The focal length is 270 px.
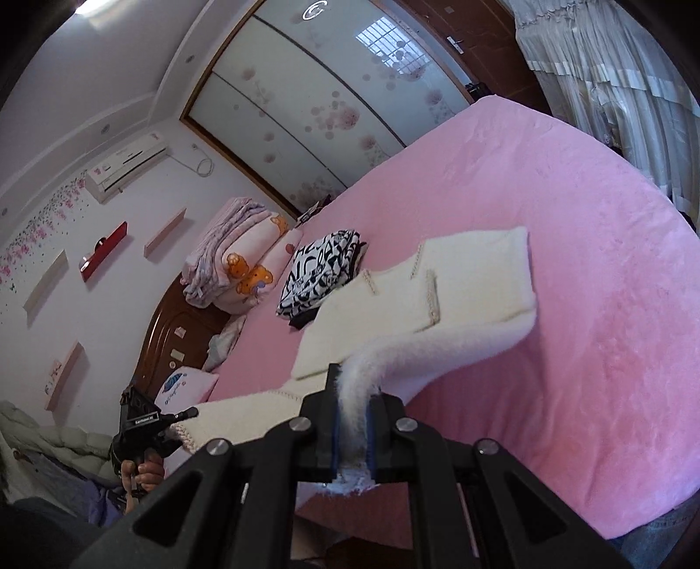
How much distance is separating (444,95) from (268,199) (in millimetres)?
1958

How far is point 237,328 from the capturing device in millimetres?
1406

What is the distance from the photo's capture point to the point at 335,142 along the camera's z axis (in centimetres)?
206.9

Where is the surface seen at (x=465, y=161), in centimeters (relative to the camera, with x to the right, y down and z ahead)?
(37.6, -46.1, 73.7)

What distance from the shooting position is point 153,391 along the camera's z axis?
1.219 m

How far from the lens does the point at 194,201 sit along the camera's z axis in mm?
1928

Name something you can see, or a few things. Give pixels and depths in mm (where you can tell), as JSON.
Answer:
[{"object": "pink bed", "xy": [569, 307], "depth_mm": 270}, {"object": "fluffy cream cardigan", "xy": [460, 280]}]

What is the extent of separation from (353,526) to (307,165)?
2616 mm

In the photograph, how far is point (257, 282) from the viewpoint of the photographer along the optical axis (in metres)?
1.466

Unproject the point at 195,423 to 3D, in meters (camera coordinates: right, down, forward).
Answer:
(-0.237, 0.186, 0.332)

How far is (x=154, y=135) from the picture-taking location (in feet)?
5.218

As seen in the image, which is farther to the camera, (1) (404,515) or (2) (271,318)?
(2) (271,318)

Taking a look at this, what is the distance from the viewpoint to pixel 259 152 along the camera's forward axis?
2.268 metres

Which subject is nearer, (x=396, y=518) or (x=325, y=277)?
(x=396, y=518)

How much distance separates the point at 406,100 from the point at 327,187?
3.770 feet

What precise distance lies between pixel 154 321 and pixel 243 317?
24.78 inches

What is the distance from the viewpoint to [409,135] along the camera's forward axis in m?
1.880

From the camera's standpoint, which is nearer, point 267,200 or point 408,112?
point 408,112
